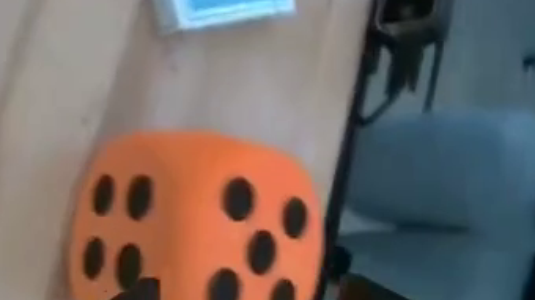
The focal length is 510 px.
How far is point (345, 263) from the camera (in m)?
0.354
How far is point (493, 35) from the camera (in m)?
2.678
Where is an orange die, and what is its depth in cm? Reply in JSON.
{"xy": [197, 219], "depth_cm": 16.8}
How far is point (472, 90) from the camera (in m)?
2.524
